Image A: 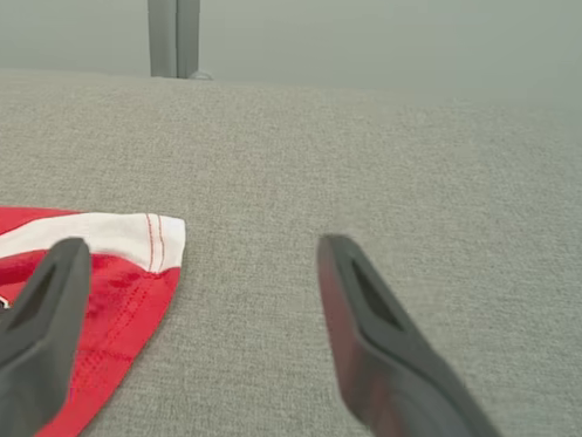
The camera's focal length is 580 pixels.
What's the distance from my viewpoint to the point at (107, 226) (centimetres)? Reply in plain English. Around 25.1 centimetres.
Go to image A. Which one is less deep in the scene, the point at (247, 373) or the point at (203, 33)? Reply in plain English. The closer one is the point at (247, 373).
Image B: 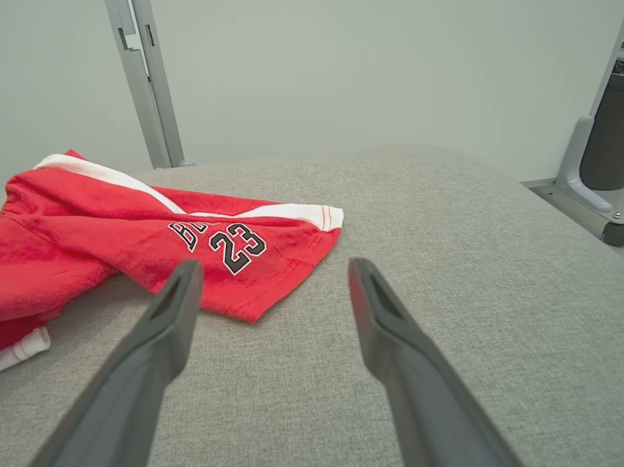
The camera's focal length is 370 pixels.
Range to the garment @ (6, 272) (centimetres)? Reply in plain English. Maybe 18.6 centimetres.
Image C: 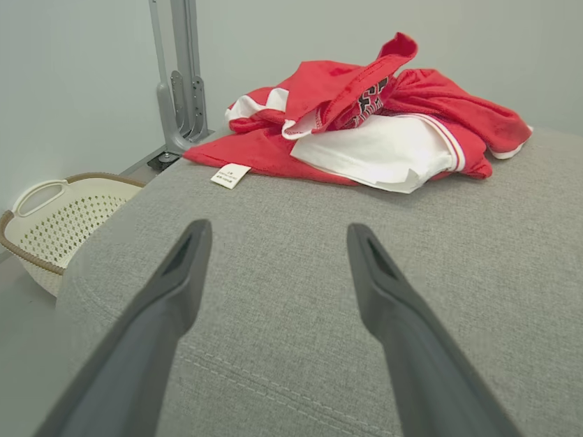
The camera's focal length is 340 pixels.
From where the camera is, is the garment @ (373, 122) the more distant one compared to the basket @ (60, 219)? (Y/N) N.
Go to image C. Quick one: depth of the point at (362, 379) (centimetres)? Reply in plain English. About 19.2 centimetres.
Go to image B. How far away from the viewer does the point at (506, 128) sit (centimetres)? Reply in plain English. 88.1 centimetres.
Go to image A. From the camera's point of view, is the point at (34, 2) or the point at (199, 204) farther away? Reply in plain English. The point at (34, 2) is more distant.
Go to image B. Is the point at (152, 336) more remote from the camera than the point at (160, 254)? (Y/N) N.
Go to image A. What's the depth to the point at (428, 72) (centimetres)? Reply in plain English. Estimated at 80.3 centimetres.
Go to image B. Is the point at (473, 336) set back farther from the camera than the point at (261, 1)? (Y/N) N.
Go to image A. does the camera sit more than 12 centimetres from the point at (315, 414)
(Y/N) Y.
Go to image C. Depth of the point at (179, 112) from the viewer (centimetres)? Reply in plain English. It's roughly 92.5 centimetres from the lens.
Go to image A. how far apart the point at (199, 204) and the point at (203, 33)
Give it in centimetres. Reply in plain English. roughly 52.0 centimetres
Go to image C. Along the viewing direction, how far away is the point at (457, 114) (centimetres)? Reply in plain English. The point at (457, 114) sits about 31.5 centimetres away.
